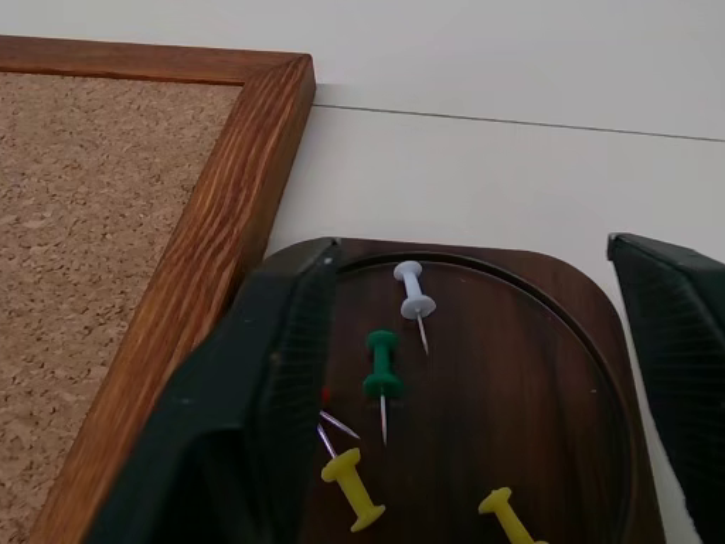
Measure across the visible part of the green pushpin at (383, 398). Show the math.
Actual span ≈ 2.4 cm
Endpoints: (383, 330), (383, 444)
Span in pixels = 444 − 330 = 114 px
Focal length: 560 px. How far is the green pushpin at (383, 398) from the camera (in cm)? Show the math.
Distance from the camera = focal length × actual span ÷ span in pixels = 560 × 2.4 ÷ 114 = 11.8 cm
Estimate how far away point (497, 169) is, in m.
0.18
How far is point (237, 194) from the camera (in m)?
0.15
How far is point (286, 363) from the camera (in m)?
0.07
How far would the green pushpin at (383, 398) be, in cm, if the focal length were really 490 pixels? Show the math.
Distance from the camera = focal length × actual span ÷ span in pixels = 490 × 2.4 ÷ 114 = 10.3 cm
